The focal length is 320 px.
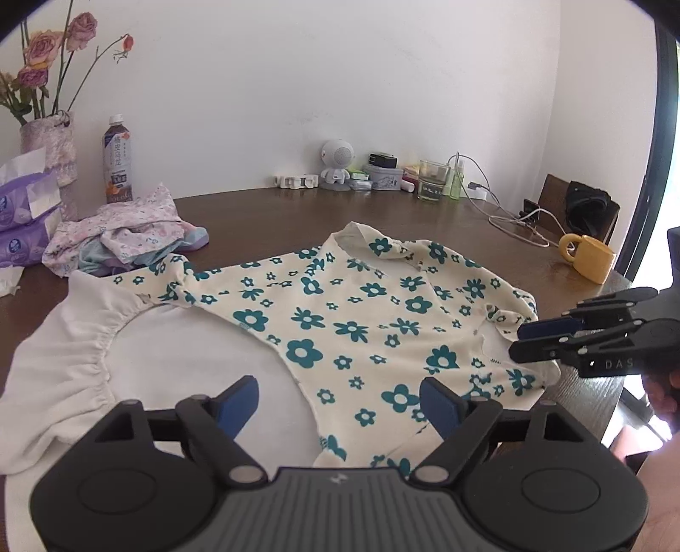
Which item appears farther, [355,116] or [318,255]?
[355,116]

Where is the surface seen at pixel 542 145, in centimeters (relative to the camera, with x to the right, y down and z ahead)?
(108.9, -87.0, 127.7)

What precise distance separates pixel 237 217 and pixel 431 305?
14.96 inches

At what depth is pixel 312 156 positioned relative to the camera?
2.503ft

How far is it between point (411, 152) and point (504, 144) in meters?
0.58

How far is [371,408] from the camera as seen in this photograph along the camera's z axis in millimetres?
219

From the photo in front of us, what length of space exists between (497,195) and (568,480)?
150.4cm

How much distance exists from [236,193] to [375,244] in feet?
1.40

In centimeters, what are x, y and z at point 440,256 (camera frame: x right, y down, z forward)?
(14.0, -7.1, 42.1)

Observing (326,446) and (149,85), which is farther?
(149,85)

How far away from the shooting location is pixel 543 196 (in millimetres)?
1204

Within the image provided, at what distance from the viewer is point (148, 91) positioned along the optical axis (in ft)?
1.49

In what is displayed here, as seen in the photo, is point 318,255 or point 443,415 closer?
point 443,415

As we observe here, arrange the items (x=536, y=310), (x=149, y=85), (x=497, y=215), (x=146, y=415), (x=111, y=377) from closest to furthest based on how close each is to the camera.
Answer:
(x=146, y=415) < (x=111, y=377) < (x=536, y=310) < (x=149, y=85) < (x=497, y=215)

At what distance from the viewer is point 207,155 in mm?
617

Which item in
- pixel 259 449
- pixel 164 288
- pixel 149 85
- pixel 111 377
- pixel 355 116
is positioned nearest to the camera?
pixel 259 449

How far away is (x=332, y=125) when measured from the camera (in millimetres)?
738

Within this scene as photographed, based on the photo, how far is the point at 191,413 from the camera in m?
0.08

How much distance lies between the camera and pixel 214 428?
0.08 metres

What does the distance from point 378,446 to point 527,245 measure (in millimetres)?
651

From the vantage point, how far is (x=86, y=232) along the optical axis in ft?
1.05

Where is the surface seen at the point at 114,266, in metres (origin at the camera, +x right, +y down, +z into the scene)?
(-0.280, -0.051, 0.318)

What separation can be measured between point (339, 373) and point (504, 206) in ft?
4.85
